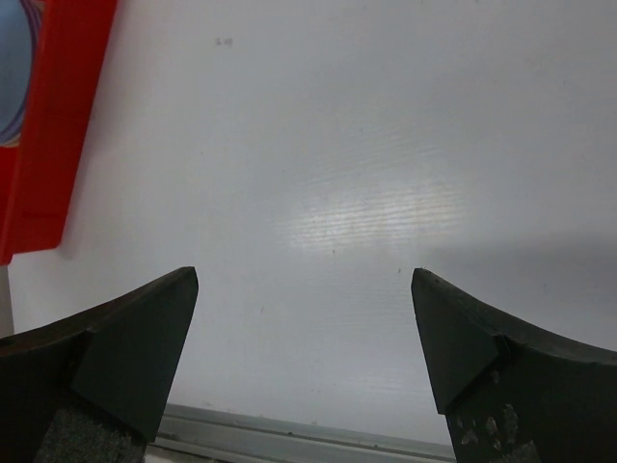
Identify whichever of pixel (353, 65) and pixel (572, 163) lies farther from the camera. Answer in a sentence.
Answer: Comparing pixel (572, 163) and pixel (353, 65), the more distant object is pixel (353, 65).
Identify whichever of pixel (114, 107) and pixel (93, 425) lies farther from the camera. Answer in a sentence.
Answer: Comparing pixel (93, 425) and pixel (114, 107), the more distant object is pixel (114, 107).
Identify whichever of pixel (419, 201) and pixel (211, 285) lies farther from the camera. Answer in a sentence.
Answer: Comparing pixel (211, 285) and pixel (419, 201), the more distant object is pixel (211, 285).
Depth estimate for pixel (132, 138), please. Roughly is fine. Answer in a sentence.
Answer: Along the camera's viewing axis, pixel (132, 138) is 0.47m out.
